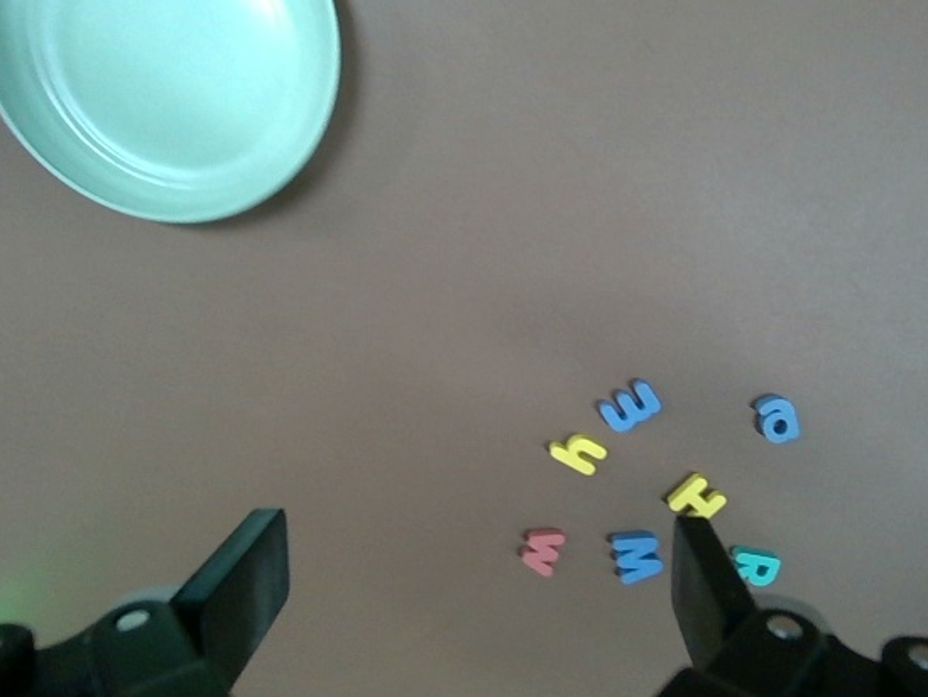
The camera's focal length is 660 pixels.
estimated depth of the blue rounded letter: 45.5 cm
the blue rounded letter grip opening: 2.9 cm
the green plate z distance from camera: 37.7 cm
